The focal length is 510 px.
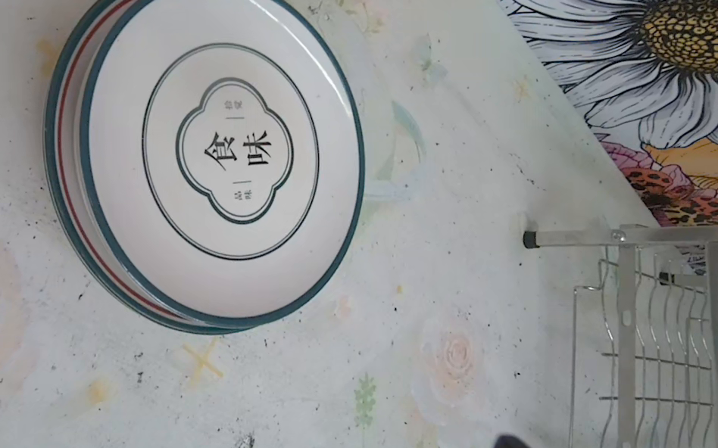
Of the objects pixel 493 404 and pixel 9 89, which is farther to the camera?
pixel 493 404

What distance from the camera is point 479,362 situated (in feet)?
1.63

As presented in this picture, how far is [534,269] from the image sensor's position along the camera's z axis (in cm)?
57.0

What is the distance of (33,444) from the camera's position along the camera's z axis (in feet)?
0.77

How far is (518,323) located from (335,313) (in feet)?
0.76

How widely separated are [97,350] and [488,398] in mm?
358

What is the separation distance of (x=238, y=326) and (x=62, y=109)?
135 millimetres

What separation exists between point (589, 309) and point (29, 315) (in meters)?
0.58

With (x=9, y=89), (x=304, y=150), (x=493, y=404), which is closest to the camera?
(x=9, y=89)

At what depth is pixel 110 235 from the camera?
217mm

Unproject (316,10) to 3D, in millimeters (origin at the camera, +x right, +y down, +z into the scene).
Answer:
(-34, -152, 379)

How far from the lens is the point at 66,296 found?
0.25 m

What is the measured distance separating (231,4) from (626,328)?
1.351 ft

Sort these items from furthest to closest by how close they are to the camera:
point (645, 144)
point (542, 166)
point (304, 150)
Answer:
point (645, 144) > point (542, 166) > point (304, 150)

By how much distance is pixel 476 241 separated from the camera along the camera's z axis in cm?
50.5

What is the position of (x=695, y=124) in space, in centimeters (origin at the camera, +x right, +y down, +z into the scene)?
(34.6, -10.4, 64.1)

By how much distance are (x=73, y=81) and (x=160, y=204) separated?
2.79 inches

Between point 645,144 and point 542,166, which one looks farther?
point 645,144

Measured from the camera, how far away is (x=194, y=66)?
0.869 feet

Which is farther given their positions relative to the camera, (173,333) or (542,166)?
(542,166)

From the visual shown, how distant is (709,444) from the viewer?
2.771 feet

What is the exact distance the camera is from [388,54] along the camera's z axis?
0.43 m

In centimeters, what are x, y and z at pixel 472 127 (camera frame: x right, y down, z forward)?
(9.9, -8.7, 51.0)
